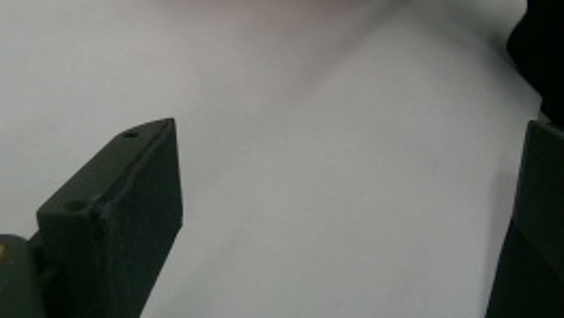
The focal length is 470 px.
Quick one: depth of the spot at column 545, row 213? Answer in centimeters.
About 8.9cm.
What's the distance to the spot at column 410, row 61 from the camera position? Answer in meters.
Roughly 0.309m.
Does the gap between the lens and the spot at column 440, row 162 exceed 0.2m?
yes
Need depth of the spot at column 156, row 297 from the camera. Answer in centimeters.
It's roughly 17.2cm from the lens.
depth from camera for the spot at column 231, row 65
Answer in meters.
That's 0.240m.
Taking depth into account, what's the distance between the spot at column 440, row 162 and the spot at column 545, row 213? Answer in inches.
Roughly 7.4in.
